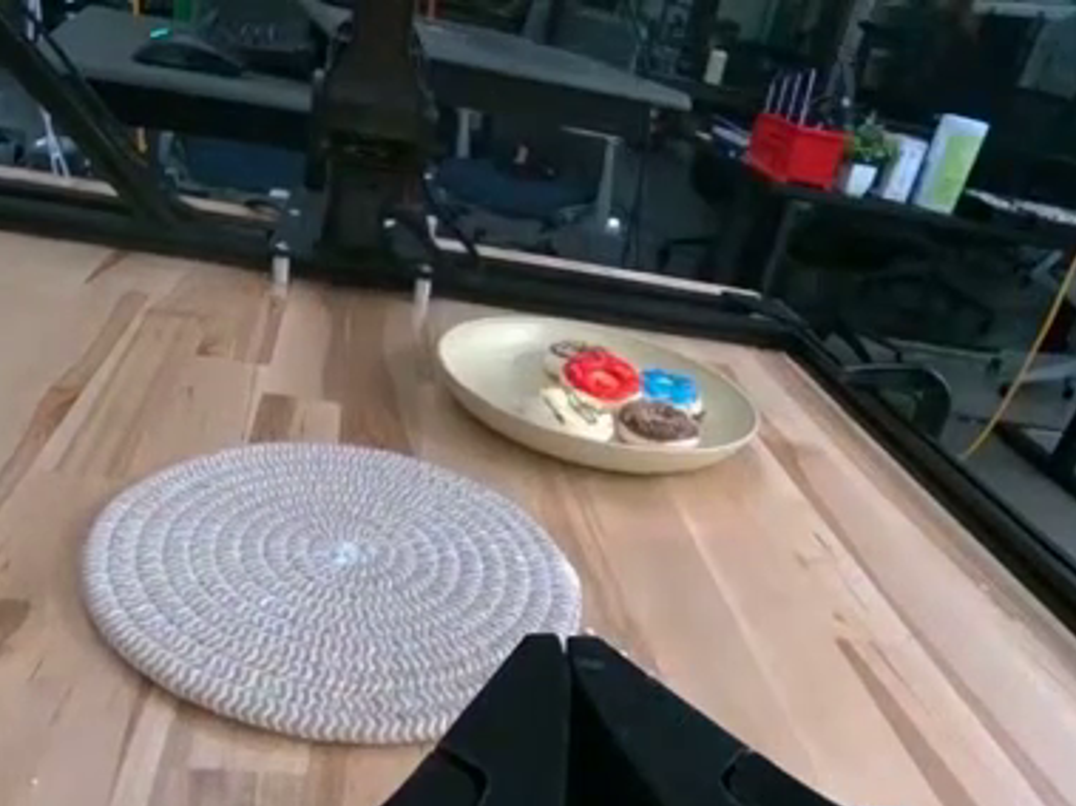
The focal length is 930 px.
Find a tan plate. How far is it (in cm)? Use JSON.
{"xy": [489, 353], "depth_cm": 58.9}
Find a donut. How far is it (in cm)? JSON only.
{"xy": [597, 373], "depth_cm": 57.0}
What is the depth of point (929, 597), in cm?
46.0
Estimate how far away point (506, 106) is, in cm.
115.5
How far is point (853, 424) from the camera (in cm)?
66.0
